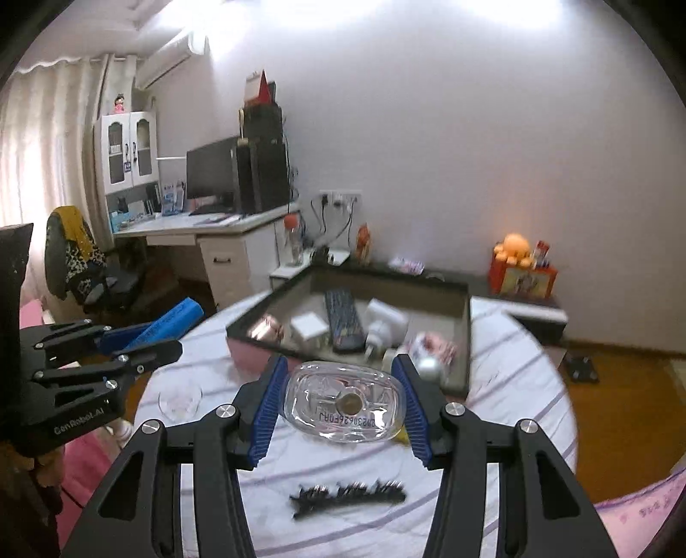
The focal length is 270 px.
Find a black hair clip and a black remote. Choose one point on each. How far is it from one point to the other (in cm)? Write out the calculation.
Black hair clip: at (315, 498), depth ≈ 16.0 cm
Black remote: at (346, 330), depth ≈ 35.2 cm
Offset in the image plane ≈ 11.5 cm
Depth offset = 35.2 − 16.0 = 19.2 cm
Distance = √(offset in the image plane² + depth offset²) = √(11.5² + 19.2²) = 22.4 cm
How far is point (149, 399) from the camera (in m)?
0.247
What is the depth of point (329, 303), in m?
0.411
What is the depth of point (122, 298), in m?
1.320
